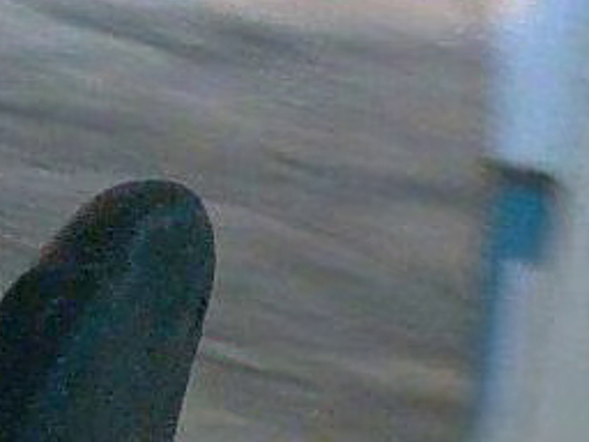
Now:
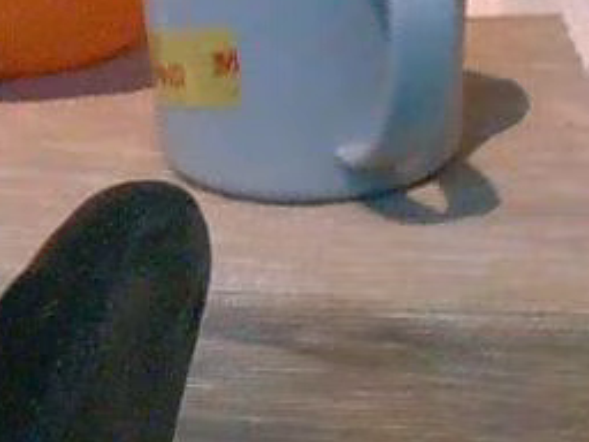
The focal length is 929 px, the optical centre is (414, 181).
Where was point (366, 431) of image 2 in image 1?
[214, 122]
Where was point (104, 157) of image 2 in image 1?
out of view
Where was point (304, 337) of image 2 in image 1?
[165, 32]
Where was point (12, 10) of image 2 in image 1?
out of view
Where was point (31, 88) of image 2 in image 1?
out of view
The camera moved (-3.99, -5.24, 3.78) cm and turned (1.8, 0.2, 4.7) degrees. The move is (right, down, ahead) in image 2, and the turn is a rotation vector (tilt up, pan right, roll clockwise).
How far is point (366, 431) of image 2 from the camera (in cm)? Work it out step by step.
Same point in image 1: (214, 122)
Lens distortion: small
With the camera's turn undone = (214, 122) rotated by (-1.8, -0.2, -4.7) degrees = (208, 168)
Disparity in y = 168 - 431 = -263 px
Pixels from centre = 168 - 181 = -13 px
Depth = (focal length * move down - pixels from centre * move ahead) / disparity = (929 * (-5.24) - (-13) * 3.78) / (-263) = (-4867.96 - (-49.14)) / (-263) = -4818.82 / (-263) = 18.3 cm
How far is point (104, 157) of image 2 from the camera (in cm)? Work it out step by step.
Same point in image 1: out of view, so can't triangulate
Depth by eye ~ 23.7 cm
